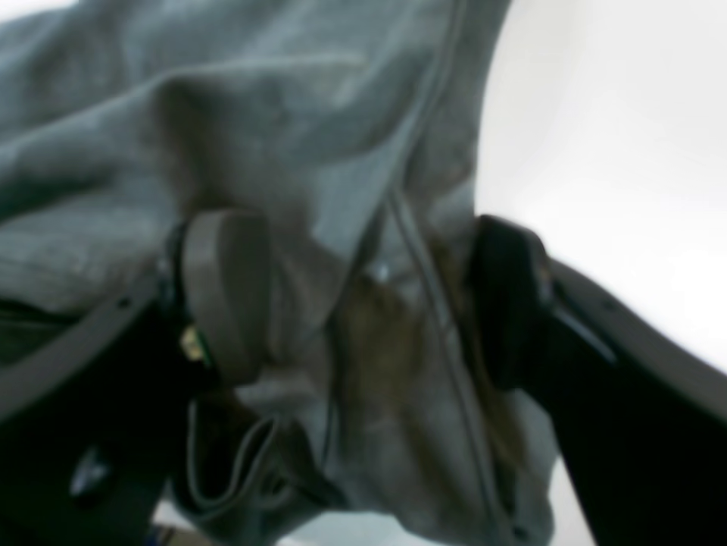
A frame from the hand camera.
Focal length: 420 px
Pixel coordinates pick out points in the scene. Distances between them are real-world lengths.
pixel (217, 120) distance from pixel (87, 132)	3.5 cm.
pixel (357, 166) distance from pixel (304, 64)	2.8 cm.
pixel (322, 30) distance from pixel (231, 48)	2.5 cm.
